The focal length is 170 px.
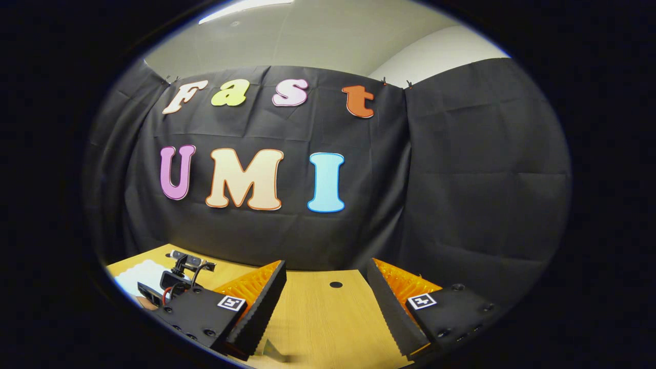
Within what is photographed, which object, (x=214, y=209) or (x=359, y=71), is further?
(x=359, y=71)

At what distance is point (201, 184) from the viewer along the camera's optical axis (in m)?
0.59

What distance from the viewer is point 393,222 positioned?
0.84m

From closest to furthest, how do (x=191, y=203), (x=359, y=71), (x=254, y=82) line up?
(x=191, y=203)
(x=254, y=82)
(x=359, y=71)

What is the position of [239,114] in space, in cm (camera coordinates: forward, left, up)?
(65.4, 44.5, 42.4)

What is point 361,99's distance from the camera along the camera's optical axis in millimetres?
814

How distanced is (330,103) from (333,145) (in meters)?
0.29

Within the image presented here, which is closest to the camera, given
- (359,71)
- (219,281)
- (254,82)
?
(219,281)

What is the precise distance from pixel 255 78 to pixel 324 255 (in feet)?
3.85

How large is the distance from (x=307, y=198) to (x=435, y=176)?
62.9 centimetres

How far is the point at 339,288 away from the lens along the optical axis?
0.58 metres

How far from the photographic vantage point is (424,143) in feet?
2.46

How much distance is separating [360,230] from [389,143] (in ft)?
1.80

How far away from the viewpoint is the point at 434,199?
665mm

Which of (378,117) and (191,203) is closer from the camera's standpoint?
(191,203)

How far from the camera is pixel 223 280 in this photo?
0.47m

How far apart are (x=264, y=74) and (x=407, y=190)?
1.15m

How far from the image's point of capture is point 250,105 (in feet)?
2.21

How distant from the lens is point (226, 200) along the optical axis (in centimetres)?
62.7

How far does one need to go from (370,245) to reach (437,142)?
27.96 inches

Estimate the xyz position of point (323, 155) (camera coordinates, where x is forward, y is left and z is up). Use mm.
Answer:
(749, 20, 175)

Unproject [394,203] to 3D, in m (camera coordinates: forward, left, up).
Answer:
(0.825, -0.360, -0.092)

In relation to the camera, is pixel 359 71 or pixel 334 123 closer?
pixel 334 123
